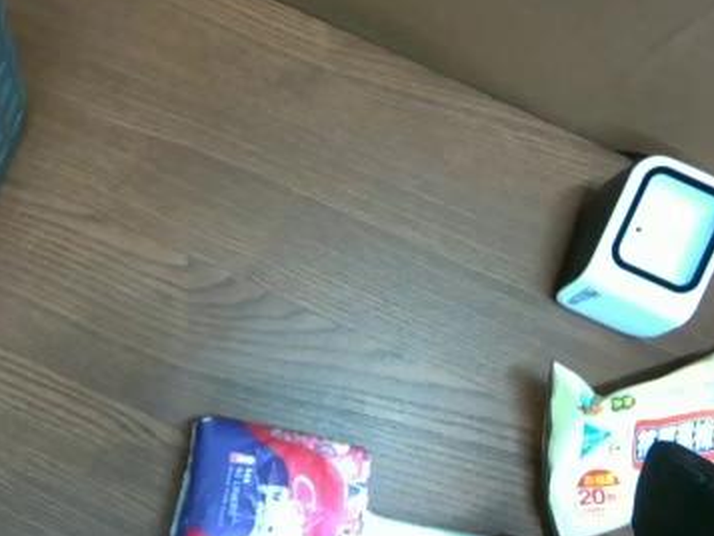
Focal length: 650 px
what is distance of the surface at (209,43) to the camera Its depth is about 0.562 m.
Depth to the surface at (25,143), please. The depth is 0.504 m.
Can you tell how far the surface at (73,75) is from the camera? The surface at (73,75) sits about 0.527 m away.
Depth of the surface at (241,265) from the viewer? Approximately 0.520 m.
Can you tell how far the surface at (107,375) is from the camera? Looks like 0.476 m.
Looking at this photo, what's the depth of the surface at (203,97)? 0.548 m from the camera.
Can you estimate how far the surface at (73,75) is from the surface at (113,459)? Around 0.318 m.
